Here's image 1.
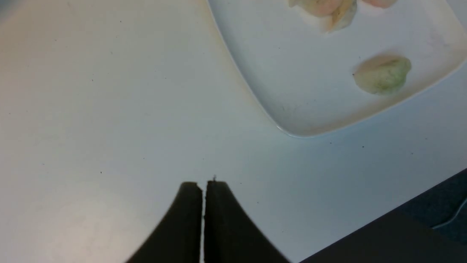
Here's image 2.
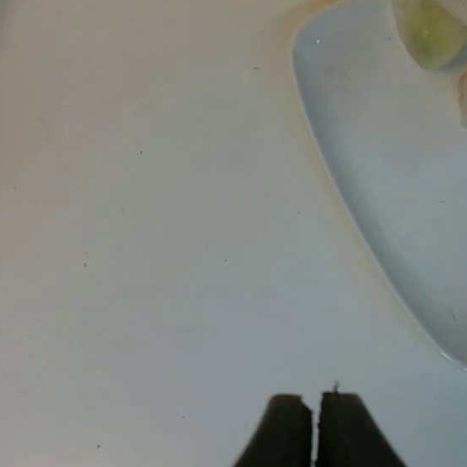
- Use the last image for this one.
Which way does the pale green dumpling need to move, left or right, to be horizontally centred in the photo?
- left
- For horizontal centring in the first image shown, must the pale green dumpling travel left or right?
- left
